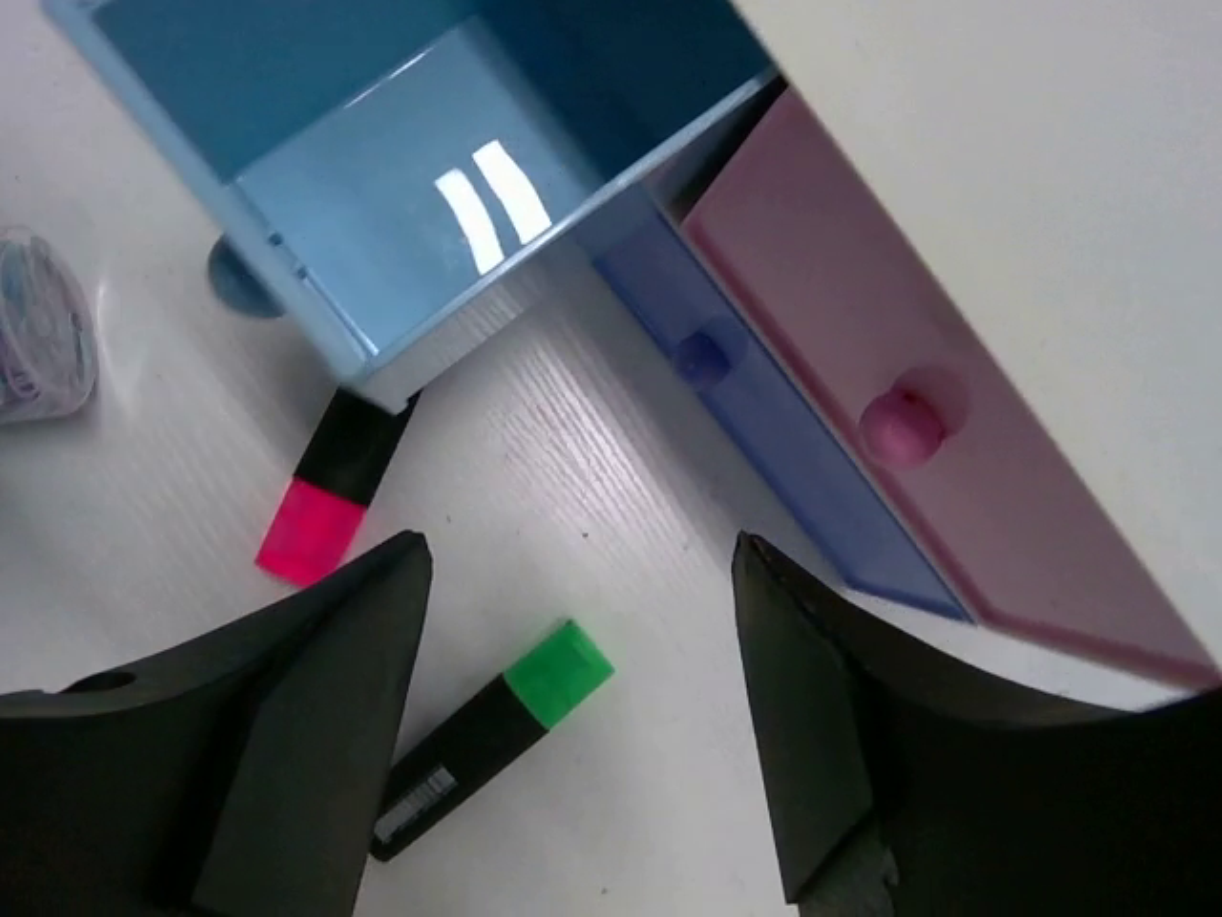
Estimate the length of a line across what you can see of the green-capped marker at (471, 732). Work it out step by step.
Real size: about 2.5 cm
Edges: (455, 713), (501, 769)
Size in pixels = sqrt((501 - 455)^2 + (769 - 713)^2) = 72 px
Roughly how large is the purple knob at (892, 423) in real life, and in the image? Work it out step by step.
Real size: about 1.9 cm
Edges: (871, 402), (929, 460)
Size in pixels = sqrt((929 - 871)^2 + (460 - 402)^2) = 82 px
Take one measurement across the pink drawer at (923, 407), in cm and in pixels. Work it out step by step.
Real size: about 14.4 cm
Edges: (736, 158), (1115, 664)
Size in pixels = sqrt((1115 - 736)^2 + (664 - 158)^2) = 632 px
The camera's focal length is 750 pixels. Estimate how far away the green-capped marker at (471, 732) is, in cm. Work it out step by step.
Distance from the camera = focal length * real size / size in pixels = 750 * 2.5 / 72 = 26.0 cm
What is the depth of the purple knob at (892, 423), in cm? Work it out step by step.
Distance from the camera = focal length * real size / size in pixels = 750 * 1.9 / 82 = 17.4 cm
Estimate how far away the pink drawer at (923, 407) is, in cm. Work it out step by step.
Distance from the camera = focal length * real size / size in pixels = 750 * 14.4 / 632 = 17.1 cm
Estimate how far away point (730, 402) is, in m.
0.271
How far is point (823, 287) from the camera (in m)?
0.165
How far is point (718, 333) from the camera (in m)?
0.233
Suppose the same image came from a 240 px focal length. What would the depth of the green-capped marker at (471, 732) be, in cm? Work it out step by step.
Distance from the camera = focal length * real size / size in pixels = 240 * 2.5 / 72 = 8.3 cm
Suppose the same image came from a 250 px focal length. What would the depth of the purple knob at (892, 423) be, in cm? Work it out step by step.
Distance from the camera = focal length * real size / size in pixels = 250 * 1.9 / 82 = 5.8 cm
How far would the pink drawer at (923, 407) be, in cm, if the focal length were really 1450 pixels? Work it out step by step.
Distance from the camera = focal length * real size / size in pixels = 1450 * 14.4 / 632 = 33.0 cm
